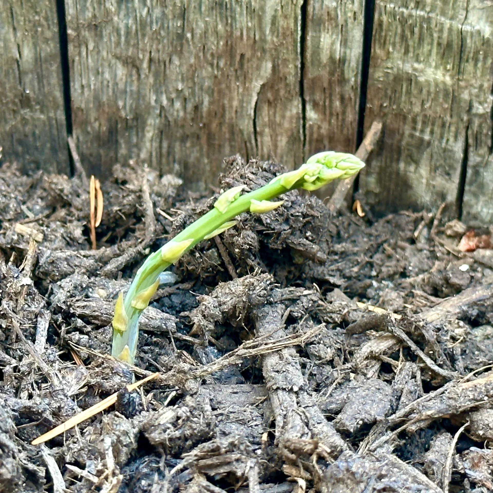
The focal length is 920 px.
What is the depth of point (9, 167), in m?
0.488
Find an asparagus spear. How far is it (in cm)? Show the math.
Position in the image: (212, 228)
Edges: (113, 318), (332, 151)
Apparent size = sqrt((332 - 113)^2 + (318 - 151)^2) = 275 px
Actual size: about 11.1 cm
Distance = focal length * actual size / apparent size = 920 * 11.1 / 275 = 37.1 cm
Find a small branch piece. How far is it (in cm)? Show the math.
Position in the image: (361, 155)
Edges: (331, 213), (380, 122)
Apparent size = sqrt((380 - 331)^2 + (213 - 122)^2) = 103 px
Actual size: about 5.3 cm
Distance = focal length * actual size / apparent size = 920 * 5.3 / 103 = 47.3 cm
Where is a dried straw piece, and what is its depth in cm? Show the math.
Position in the image: (88, 413)
Edges: (32, 444), (158, 373)
Apparent size = sqrt((158 - 32)^2 + (444 - 373)^2) = 145 px
Actual size: about 5.6 cm
Distance = focal length * actual size / apparent size = 920 * 5.6 / 145 = 35.5 cm
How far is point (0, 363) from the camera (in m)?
0.375
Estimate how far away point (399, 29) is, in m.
0.444
